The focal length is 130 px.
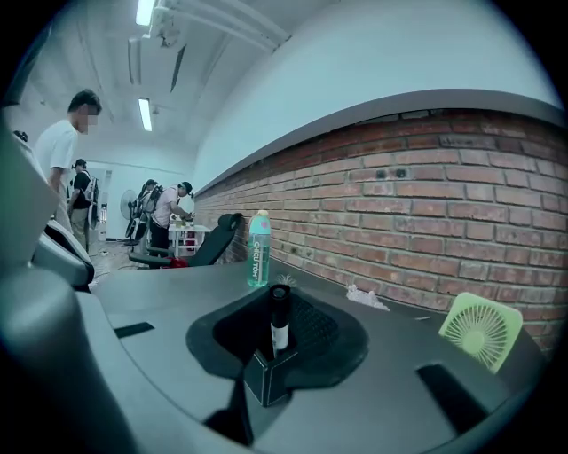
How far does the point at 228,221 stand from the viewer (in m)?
1.040

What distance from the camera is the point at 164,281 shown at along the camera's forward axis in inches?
14.23

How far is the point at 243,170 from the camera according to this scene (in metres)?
1.248

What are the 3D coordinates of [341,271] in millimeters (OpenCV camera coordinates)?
(244, 200, 528)

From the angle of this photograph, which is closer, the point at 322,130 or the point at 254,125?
the point at 322,130

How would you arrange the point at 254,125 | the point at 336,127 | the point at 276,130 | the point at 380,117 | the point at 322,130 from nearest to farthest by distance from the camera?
the point at 380,117 → the point at 336,127 → the point at 322,130 → the point at 276,130 → the point at 254,125

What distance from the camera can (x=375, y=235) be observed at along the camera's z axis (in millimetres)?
439

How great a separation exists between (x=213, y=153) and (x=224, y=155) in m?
0.672

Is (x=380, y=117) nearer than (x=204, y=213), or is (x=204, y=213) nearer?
(x=380, y=117)

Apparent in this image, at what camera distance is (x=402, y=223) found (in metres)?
0.373

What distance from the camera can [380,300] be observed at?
15.07 inches

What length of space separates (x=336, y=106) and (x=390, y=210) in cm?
44.7

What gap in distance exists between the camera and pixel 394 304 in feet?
1.112

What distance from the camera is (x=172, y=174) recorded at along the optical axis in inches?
130.27

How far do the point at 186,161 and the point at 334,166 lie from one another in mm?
4800

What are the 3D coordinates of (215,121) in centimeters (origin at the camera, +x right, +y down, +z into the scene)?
(-139.5, -210.0, 216.0)

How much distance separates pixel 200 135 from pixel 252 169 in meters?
3.615
